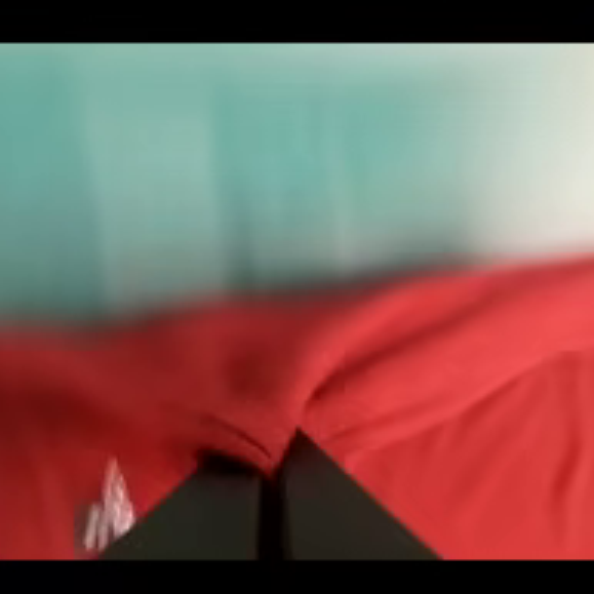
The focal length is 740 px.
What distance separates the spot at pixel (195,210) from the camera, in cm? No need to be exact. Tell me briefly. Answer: Its depth is about 30 cm.
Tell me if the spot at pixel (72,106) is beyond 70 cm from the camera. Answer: no
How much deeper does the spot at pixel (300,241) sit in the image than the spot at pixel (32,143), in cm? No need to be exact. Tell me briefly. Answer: Depth difference is 7 cm.
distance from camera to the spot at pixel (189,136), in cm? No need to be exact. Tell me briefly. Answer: The camera is 30 cm from the spot at pixel (189,136).
